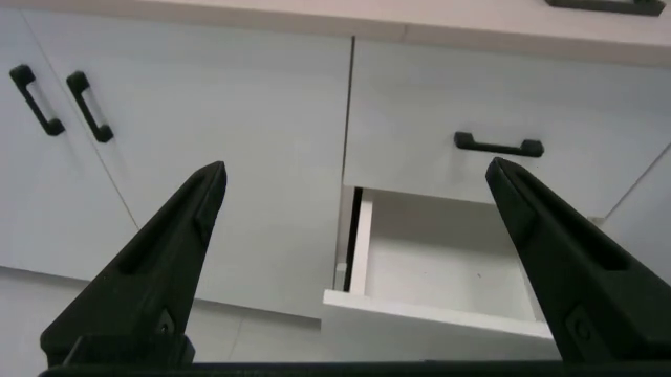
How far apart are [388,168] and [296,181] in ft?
0.430

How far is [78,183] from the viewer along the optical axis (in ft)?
1.851

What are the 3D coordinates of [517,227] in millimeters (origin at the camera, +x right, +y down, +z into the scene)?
(60, 11, 111)

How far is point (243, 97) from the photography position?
16.00 inches

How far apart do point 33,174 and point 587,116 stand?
31.45 inches

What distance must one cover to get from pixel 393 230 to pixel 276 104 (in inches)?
13.19

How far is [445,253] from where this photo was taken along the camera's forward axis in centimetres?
60.3

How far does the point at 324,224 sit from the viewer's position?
0.537m

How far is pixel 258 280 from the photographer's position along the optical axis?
670 mm

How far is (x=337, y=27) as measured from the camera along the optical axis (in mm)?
326

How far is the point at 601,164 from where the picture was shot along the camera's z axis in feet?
1.324

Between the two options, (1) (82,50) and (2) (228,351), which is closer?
(1) (82,50)

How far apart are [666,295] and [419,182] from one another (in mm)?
387

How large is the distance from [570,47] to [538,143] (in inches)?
4.48

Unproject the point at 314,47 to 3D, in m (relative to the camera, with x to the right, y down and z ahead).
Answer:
(-0.019, -0.151, 0.353)

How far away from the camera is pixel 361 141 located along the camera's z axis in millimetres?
426

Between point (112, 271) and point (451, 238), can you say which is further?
point (451, 238)

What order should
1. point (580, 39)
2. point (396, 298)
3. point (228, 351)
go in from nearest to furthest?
point (580, 39) → point (396, 298) → point (228, 351)

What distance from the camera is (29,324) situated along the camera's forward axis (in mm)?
827

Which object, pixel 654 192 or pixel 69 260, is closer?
pixel 654 192

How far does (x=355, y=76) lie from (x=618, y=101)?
0.273 m

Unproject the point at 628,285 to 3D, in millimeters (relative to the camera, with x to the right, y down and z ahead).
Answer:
(67, 21, 76)

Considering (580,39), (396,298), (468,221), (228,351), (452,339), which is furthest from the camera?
(228,351)
